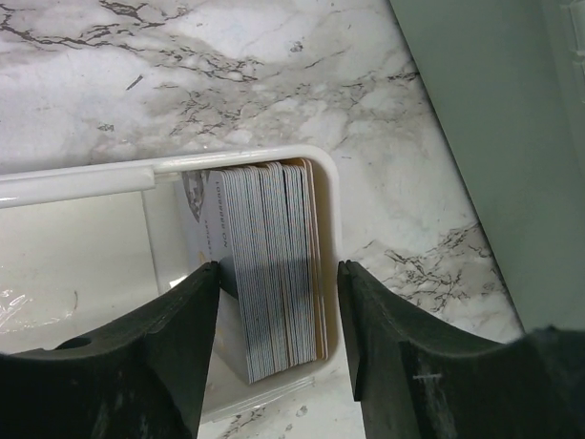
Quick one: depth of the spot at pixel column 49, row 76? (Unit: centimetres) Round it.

15 cm.

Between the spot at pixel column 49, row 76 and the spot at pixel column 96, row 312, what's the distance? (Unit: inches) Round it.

4 in.

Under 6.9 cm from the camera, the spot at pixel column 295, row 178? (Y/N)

N.

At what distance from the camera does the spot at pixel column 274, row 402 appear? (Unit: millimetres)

226 mm.

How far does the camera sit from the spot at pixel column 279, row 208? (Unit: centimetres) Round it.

14 cm.

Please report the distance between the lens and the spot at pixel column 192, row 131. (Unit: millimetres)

177 mm.

